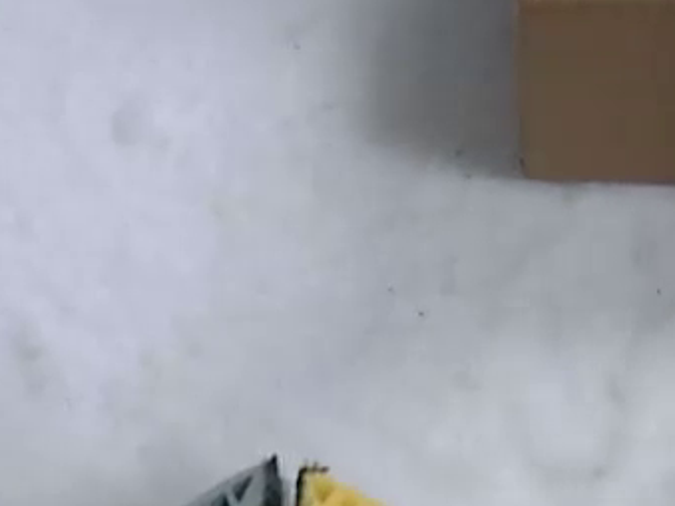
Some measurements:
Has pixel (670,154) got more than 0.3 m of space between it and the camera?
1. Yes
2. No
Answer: 2. No
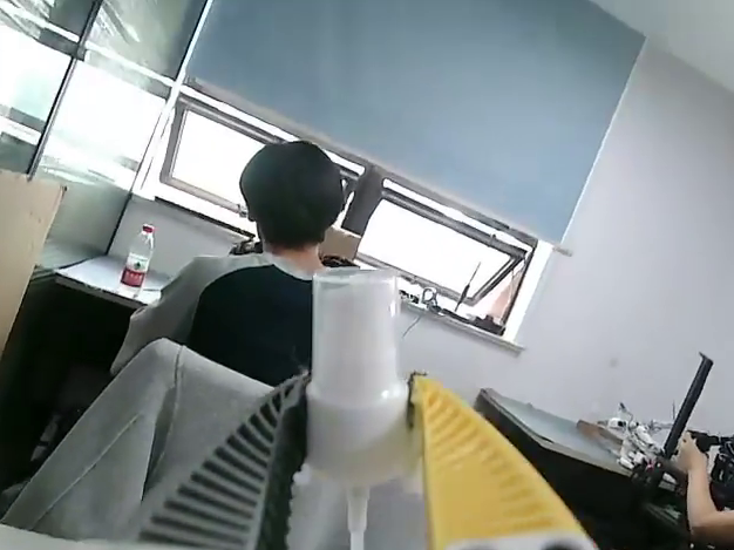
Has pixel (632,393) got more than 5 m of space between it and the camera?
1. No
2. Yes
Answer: 1. No
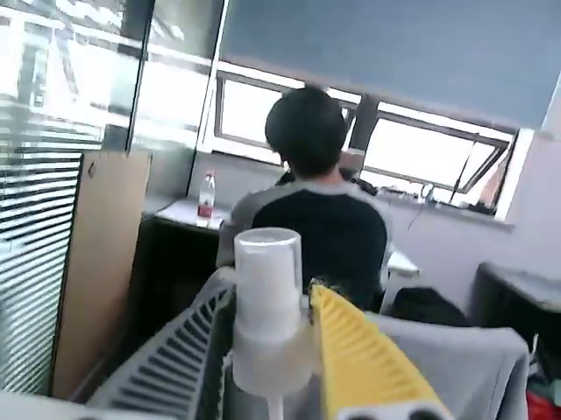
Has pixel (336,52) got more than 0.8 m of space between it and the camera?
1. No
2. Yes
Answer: 2. Yes
